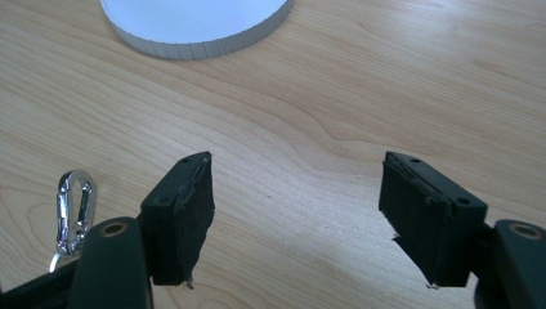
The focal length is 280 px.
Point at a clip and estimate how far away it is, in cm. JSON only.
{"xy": [72, 210], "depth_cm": 14.8}
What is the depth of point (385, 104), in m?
0.191
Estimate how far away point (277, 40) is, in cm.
22.1
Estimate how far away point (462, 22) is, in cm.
22.3
